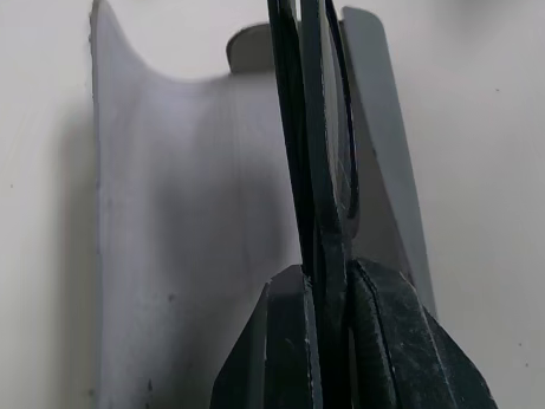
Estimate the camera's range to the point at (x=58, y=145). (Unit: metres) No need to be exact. The point at (x=58, y=145) sits about 0.19 metres away.
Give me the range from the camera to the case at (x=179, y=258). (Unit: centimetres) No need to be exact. Depth: 15 centimetres.
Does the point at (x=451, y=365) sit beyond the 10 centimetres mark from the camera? No.
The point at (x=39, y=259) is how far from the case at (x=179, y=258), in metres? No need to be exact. They're about 0.06 metres apart.
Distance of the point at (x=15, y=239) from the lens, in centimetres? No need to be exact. Close to 17 centimetres.
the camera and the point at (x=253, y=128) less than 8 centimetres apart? No.
